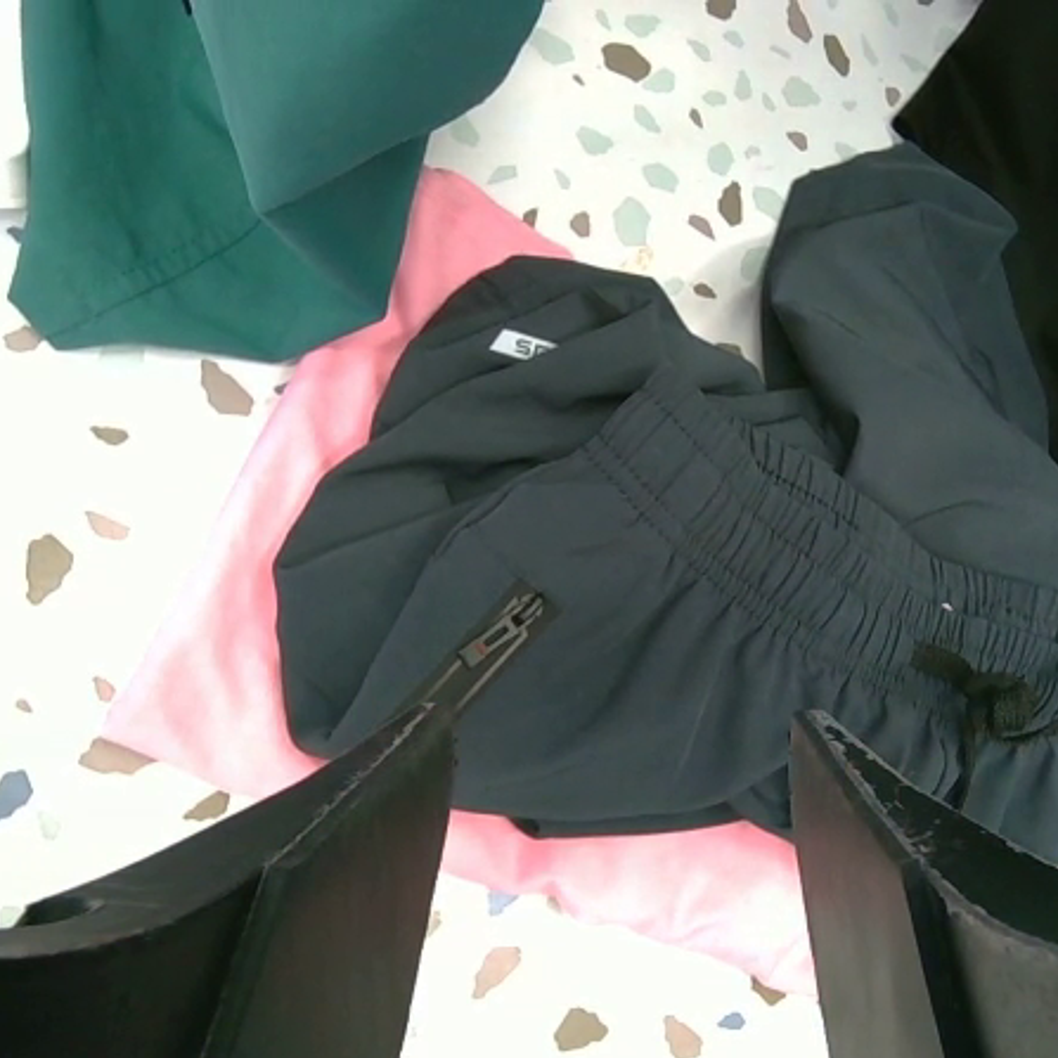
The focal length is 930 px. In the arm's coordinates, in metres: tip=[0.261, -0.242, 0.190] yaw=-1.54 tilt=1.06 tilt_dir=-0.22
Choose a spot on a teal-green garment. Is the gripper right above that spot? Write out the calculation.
Teal-green garment: pixel (263, 211)
Going straight down, the gripper lands at: (418, 728)
Offset right in the image ≈ -0.059 m
Offset up in the image ≈ 0.111 m
Image right, in the arm's axes = (cos(yaw), sin(yaw)) = (cos(-1.54), sin(-1.54)) = (0.031, -1.000)
Image up, in the arm's axes = (-sin(yaw), cos(yaw)) = (1.000, 0.031)
Move = offset right × image right + offset up × image up = -0.059 × (0.031, -1.000) + 0.111 × (1.000, 0.031) = (0.109, 0.062) m
Target = tip + move = (0.261, -0.242) + (0.109, 0.062) = (0.370, -0.180) m
Length of the move = √(0.109² + 0.062²) = 0.125 m
Lined up (within 0.02 m)? 0.125 ≥ 0.02, so no
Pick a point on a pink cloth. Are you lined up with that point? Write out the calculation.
Pink cloth: pixel (715, 893)
Going straight down, the gripper lands at: (418, 728)
Offset right in the image ≈ 0.105 m
Offset up in the image ≈ -0.058 m
Image right, in the arm's axes = (cos(yaw), sin(yaw)) = (cos(-1.54), sin(-1.54)) = (0.031, -1.000)
Image up, in the arm's axes = (-sin(yaw), cos(yaw)) = (1.000, 0.031)
Move = offset right × image right + offset up × image up = 0.105 × (0.031, -1.000) + (-0.058) × (1.000, 0.031) = (-0.055, -0.107) m
Target = tip + move = (0.261, -0.242) + (-0.055, -0.107) = (0.206, -0.349) m
Length of the move = √((-0.055)² + (-0.107)²) = 0.120 m
Lined up (within 0.02 m)? 0.120 ≥ 0.02, so no
